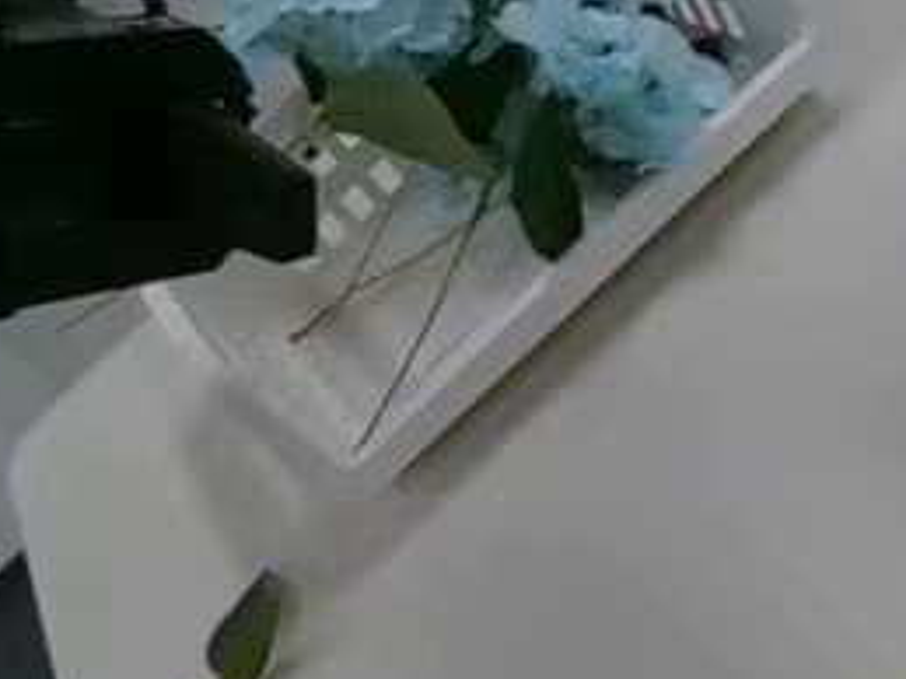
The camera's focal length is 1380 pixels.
**Question:** To land on the blue flower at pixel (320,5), should the darker green leaf at pixel (547,194) move up or down on screen?
**Answer:** up

**Question:** To put the broad serrated leaf at pixel (397,117) where the darker green leaf at pixel (547,194) is, should it go right or left in the photo?
**Answer:** right

**Question:** If the broad serrated leaf at pixel (397,117) were slid to the blue flower, which way would it move in the image, down or up?
**Answer:** up

**Question:** For a robot that picked up the darker green leaf at pixel (547,194), which way would it carry it to reach the blue flower, left or right in the frame?
**Answer:** left

